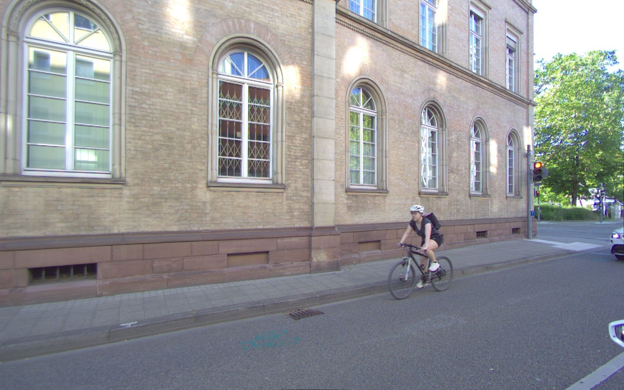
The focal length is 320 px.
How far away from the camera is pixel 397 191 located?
9105 millimetres

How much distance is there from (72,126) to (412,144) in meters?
8.20

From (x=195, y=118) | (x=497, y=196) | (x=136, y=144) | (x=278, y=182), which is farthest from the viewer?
(x=497, y=196)

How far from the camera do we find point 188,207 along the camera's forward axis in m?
5.81

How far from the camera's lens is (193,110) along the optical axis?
5.84 meters

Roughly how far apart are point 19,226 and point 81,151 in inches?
60.0

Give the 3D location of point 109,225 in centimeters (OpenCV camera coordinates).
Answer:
(-334, 43, 520)

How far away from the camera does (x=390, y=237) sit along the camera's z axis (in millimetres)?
8811

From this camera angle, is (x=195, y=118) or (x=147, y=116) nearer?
(x=147, y=116)

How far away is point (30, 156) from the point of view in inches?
207

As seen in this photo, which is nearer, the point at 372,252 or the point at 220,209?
the point at 220,209

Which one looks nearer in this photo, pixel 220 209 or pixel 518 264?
pixel 220 209

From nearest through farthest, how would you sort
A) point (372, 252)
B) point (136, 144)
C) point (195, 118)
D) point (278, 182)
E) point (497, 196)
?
1. point (136, 144)
2. point (195, 118)
3. point (278, 182)
4. point (372, 252)
5. point (497, 196)

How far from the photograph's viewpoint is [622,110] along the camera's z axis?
31808 mm

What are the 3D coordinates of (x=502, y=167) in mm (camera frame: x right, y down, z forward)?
(7800, -1174, 13248)

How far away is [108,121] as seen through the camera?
5396mm

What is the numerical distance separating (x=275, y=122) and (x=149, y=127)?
2.33 m

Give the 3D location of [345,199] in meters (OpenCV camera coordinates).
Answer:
(0.76, 0.04, 7.88)

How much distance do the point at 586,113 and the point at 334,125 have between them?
100ft

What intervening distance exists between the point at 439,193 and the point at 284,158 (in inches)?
239

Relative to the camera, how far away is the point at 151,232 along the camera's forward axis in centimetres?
548

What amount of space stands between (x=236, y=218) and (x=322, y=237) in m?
1.89

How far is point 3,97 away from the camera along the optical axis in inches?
182
